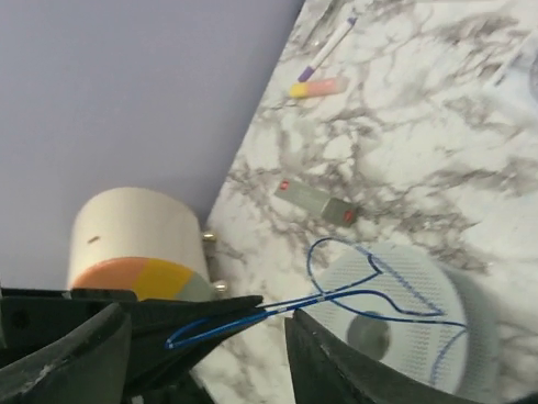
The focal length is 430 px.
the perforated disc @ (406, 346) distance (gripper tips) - 32 centimetres
